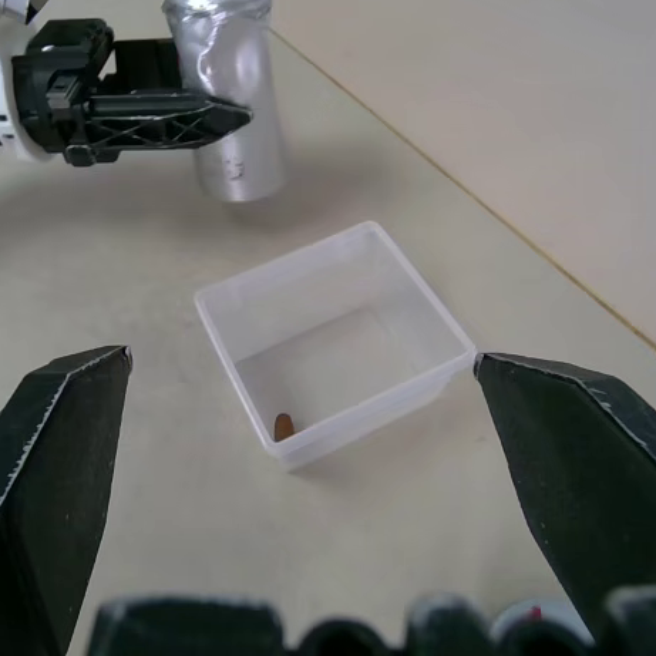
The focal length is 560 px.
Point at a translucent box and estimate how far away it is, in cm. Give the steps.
Position in the image: (332, 346)
Edges: (296, 250), (382, 425)
Apparent size = √((382 − 296)² + (425 − 250)²) = 195 px
Real size ≈ 8.3 cm
Distance from the camera = focal length × real size / apparent size = 560 × 8.3 / 195 = 23.8 cm
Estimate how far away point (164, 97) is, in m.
0.231
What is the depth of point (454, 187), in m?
0.312
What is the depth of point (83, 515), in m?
0.077
